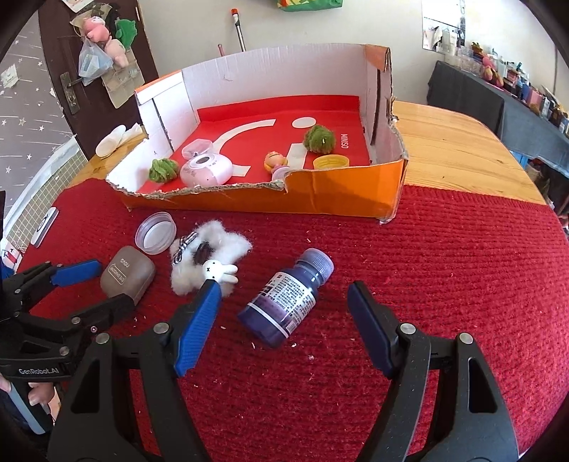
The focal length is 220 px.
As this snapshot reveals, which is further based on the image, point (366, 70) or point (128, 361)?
point (366, 70)

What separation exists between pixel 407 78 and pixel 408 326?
1137 millimetres

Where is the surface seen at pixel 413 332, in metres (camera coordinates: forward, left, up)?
(0.068, -0.051, -0.037)

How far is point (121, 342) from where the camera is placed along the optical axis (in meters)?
0.063

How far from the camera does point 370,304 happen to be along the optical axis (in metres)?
0.090

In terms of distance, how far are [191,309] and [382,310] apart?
8.4cm

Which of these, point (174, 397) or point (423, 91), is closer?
point (174, 397)

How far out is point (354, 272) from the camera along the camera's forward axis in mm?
140

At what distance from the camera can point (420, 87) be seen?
700mm

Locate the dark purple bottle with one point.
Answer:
(290, 295)

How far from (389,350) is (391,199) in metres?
0.104

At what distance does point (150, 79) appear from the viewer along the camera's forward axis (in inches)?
26.15

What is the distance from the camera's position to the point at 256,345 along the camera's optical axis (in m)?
0.124

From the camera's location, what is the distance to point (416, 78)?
26.46 inches

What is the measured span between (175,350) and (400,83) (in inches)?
46.63

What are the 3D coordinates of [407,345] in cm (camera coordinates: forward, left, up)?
(6.3, -4.5, -4.0)

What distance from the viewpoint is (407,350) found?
0.061 meters

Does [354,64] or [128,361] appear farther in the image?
[354,64]
